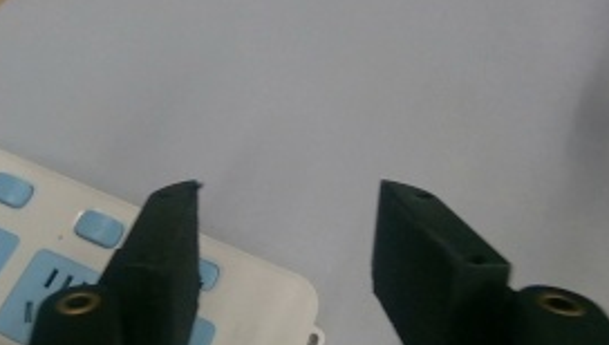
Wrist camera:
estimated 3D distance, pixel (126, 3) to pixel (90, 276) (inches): 7.1
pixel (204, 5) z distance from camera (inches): 11.6
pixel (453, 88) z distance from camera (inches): 11.7
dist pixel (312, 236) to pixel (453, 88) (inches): 5.1
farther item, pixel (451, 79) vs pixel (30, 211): pixel (451, 79)
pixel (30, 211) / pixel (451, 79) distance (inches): 9.4
